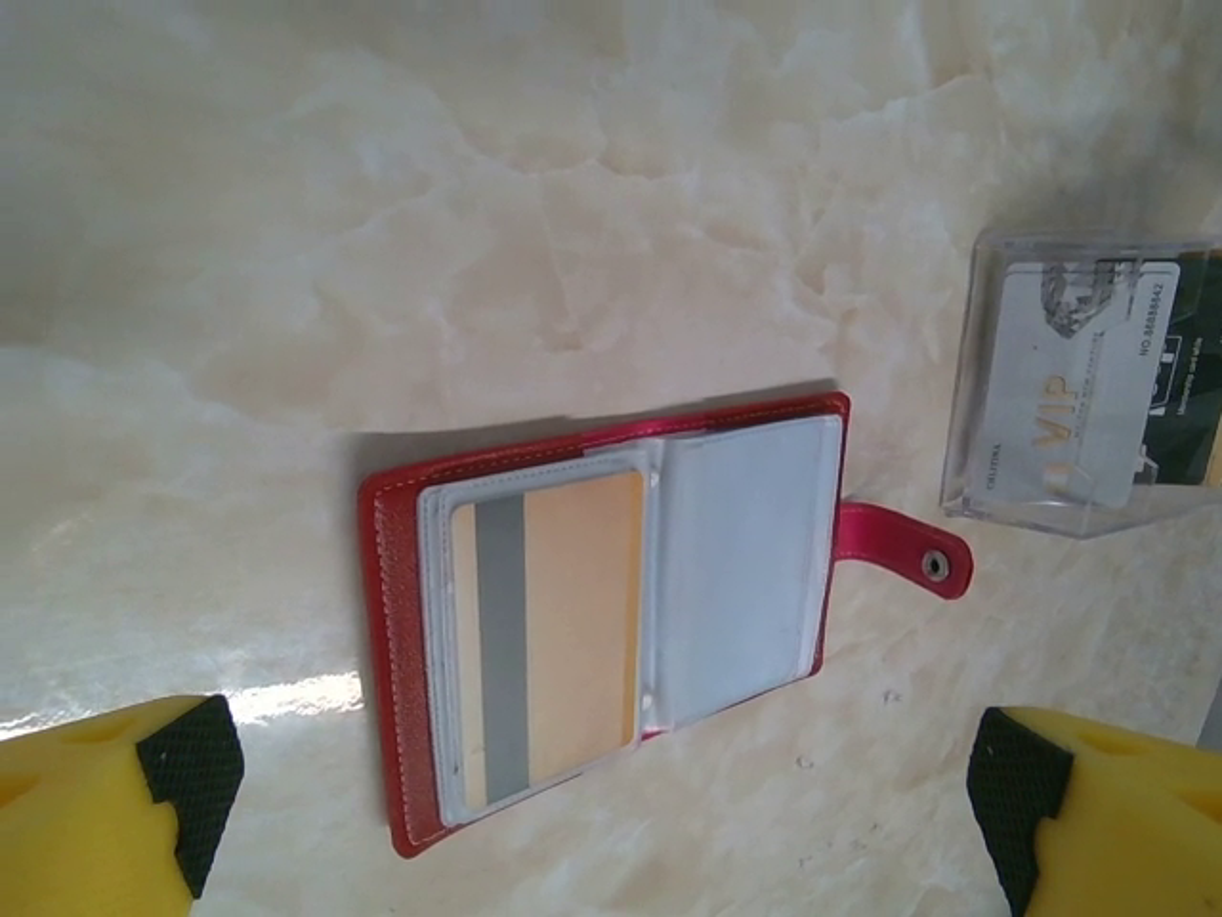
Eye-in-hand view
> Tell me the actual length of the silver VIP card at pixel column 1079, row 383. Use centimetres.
8.6
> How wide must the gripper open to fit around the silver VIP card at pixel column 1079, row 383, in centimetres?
5.5
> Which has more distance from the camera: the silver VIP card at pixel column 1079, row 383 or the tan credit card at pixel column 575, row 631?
silver VIP card
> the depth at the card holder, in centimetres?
17.2
